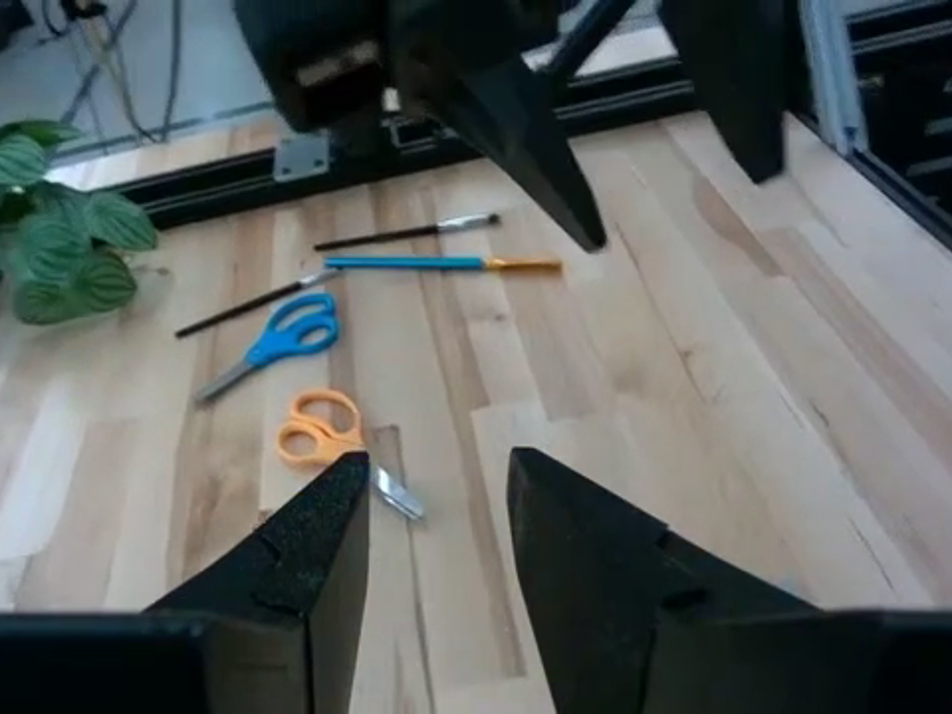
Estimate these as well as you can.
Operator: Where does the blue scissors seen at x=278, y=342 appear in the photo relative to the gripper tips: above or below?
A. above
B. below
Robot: A.
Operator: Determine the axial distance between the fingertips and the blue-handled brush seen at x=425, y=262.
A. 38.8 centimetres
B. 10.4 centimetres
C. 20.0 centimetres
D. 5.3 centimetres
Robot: A.
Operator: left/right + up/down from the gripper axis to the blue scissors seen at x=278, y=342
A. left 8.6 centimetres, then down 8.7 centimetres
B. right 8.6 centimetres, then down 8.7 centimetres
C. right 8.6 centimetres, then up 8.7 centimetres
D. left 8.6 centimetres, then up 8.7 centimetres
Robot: A.
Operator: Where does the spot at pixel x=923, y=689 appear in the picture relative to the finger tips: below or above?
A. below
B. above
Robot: A.
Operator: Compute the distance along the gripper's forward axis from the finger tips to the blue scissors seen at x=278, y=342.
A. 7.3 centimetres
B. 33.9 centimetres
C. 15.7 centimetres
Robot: B.
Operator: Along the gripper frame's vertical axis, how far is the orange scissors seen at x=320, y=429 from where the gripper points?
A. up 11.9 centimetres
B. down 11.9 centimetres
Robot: B.
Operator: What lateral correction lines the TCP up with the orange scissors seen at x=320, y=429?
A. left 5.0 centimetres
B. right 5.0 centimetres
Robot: A.
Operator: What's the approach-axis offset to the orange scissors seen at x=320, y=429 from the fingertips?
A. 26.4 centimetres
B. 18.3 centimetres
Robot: A.
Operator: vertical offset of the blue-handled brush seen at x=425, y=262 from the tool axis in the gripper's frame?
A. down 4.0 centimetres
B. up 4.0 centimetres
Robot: A.
